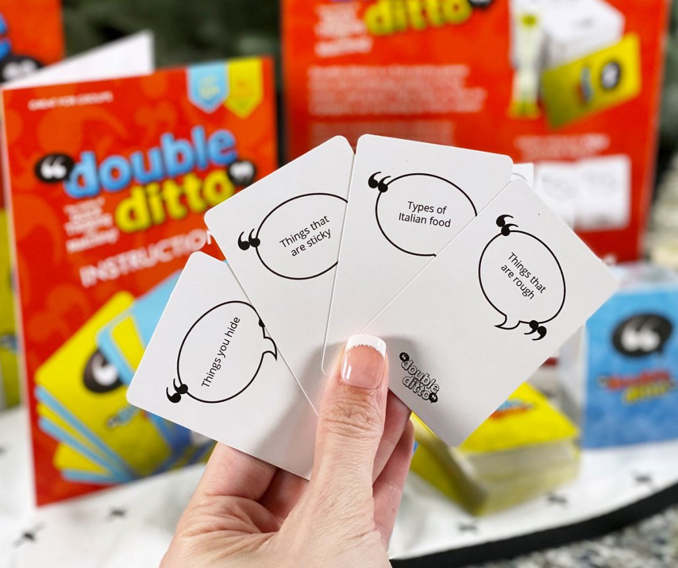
<question>Measured side to side, is the stack of cards at (369, 278) larger than 0.4 m? Return JSON.</question>
<answer>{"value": false}</answer>
<question>Guess the length of the white game card at (290, 250). [m] Return JSON.</question>
<answer>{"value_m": 0.09}</answer>
